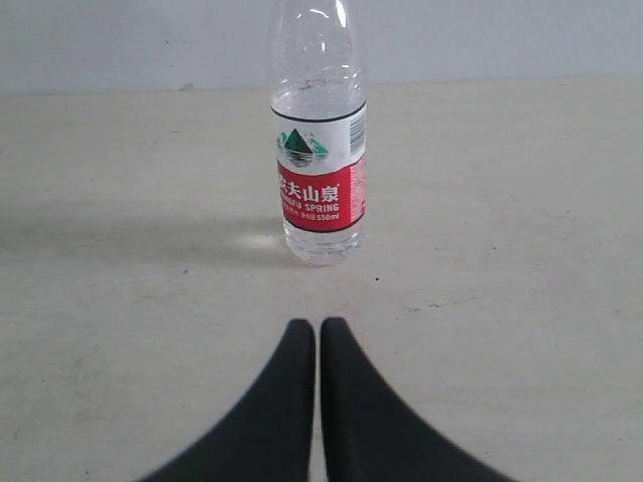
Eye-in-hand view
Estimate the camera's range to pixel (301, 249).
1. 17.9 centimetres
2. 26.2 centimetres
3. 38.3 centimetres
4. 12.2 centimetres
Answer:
3. 38.3 centimetres
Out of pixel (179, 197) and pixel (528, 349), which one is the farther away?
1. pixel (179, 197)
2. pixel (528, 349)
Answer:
1. pixel (179, 197)
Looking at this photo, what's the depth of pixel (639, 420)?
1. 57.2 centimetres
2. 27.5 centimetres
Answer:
2. 27.5 centimetres
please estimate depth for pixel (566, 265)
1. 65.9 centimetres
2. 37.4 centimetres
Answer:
2. 37.4 centimetres
